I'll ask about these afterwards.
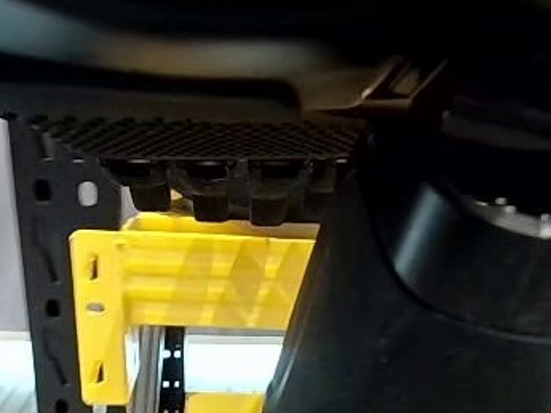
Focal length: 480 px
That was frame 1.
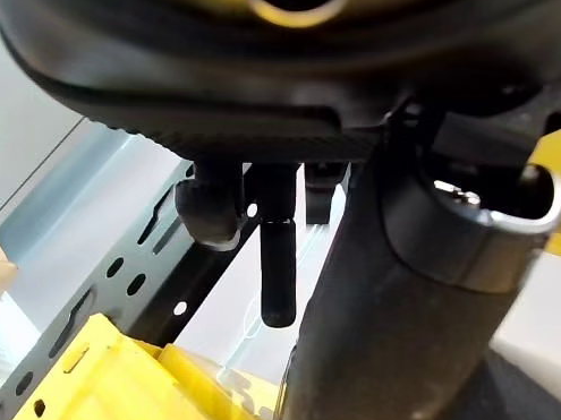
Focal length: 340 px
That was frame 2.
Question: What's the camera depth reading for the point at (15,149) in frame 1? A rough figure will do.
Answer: around 0.27 metres

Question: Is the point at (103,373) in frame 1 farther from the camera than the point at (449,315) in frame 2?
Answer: yes

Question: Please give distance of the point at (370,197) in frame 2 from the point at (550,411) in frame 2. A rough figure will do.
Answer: around 0.06 metres

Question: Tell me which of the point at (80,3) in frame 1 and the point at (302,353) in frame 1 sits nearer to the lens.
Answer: the point at (80,3) in frame 1

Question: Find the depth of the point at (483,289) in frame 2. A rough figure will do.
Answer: around 0.06 metres

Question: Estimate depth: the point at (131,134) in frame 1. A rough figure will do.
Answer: around 0.07 metres

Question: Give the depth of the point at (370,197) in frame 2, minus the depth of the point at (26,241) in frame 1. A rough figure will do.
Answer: -0.23 metres

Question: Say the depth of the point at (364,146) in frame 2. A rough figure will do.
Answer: around 0.07 metres

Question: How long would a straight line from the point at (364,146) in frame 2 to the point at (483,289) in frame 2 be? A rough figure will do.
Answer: around 0.03 metres

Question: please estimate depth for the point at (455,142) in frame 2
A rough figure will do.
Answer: around 0.06 metres

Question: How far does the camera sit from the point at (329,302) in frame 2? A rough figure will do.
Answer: around 0.07 metres

